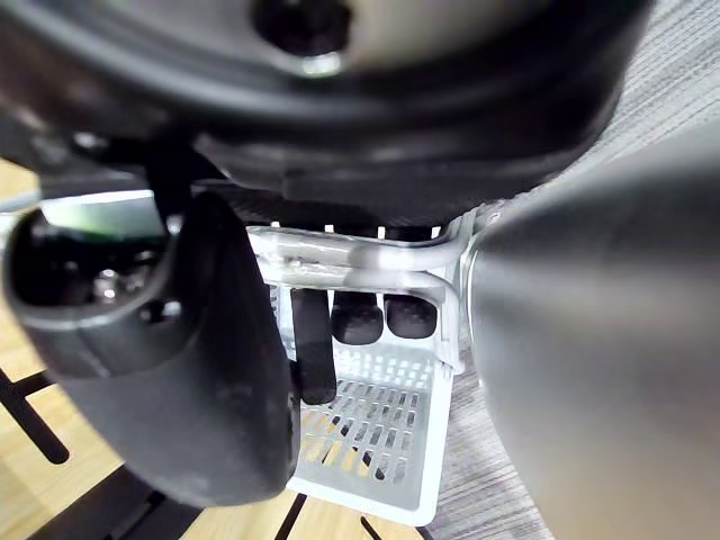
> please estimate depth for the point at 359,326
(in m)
0.100
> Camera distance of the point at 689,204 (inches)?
2.4
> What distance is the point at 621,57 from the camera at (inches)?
2.1
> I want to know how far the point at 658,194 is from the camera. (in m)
0.066
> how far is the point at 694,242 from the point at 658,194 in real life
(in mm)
11
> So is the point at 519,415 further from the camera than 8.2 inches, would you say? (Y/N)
N.
